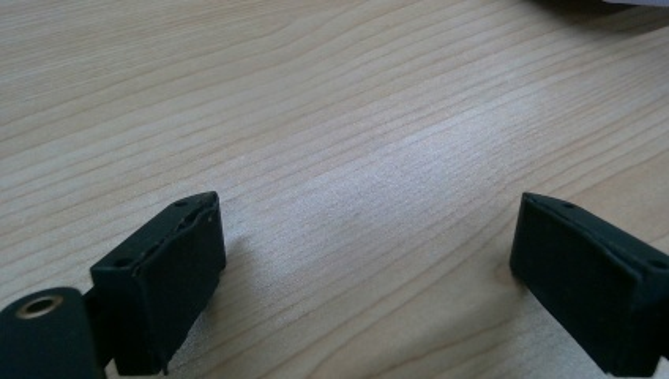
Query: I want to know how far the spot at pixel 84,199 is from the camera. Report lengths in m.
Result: 0.109 metres
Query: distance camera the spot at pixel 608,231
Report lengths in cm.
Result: 6.6 centimetres
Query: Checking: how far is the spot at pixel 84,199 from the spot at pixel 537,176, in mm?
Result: 148 millimetres
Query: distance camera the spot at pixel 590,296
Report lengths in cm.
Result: 6.5 centimetres
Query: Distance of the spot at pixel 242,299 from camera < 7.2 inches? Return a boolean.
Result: true
